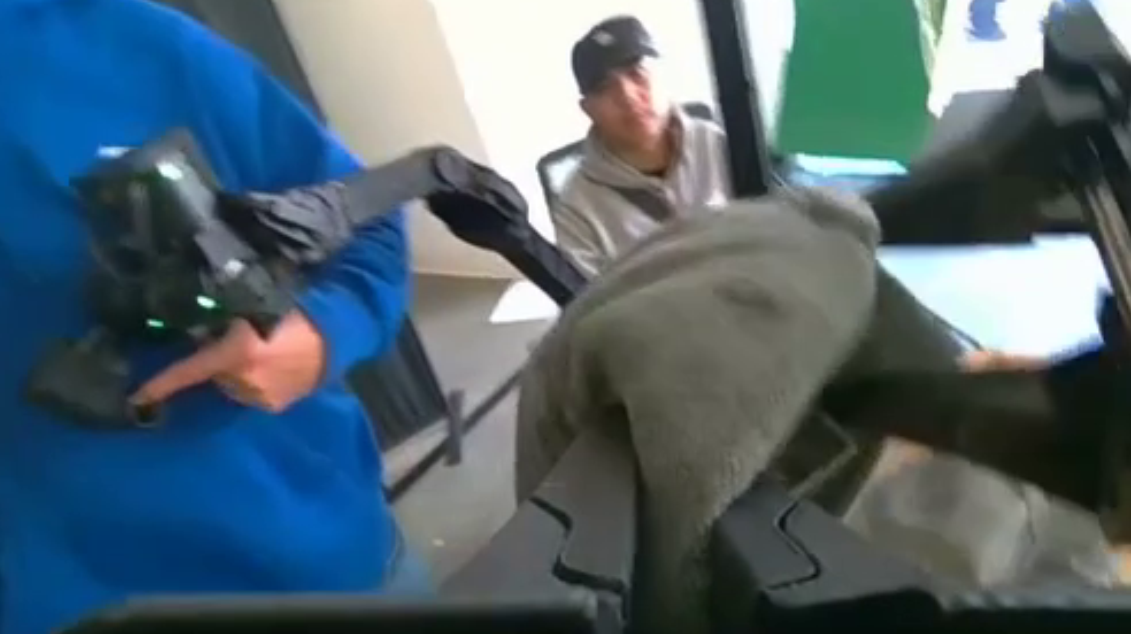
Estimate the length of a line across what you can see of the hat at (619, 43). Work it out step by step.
Actual size ~ 14.8 cm
Edge pixels: (574, 69), (644, 30)
Size in the image = sqrt((644 - 574)**2 + (69 - 30)**2) = 80 px
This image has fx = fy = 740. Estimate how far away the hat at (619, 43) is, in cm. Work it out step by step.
Depth = focal length * actual size / size in the image = 740 * 14.8 / 80 = 136.9 cm
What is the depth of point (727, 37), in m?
0.673
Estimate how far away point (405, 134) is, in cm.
301.2
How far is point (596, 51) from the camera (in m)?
1.326
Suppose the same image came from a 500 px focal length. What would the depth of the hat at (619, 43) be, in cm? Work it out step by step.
Depth = focal length * actual size / size in the image = 500 * 14.8 / 80 = 92.5 cm
